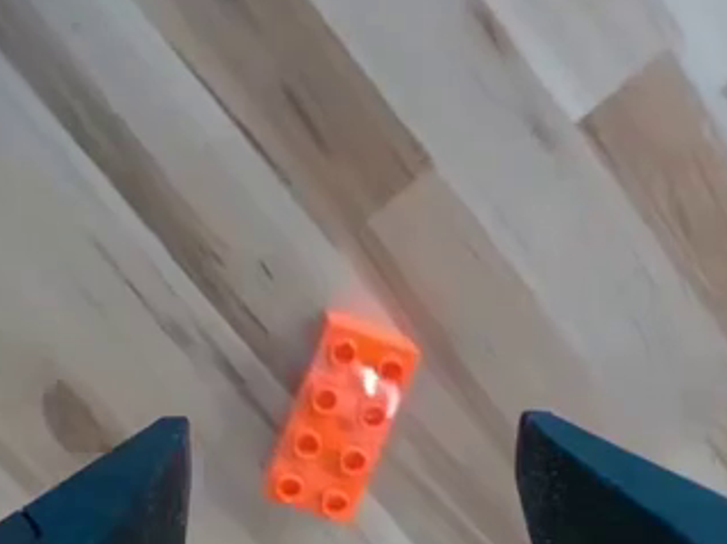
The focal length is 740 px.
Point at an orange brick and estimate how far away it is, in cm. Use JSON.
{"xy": [360, 373], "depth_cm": 23.9}
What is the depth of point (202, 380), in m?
0.260
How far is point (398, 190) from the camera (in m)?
0.249
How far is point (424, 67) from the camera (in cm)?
24.2
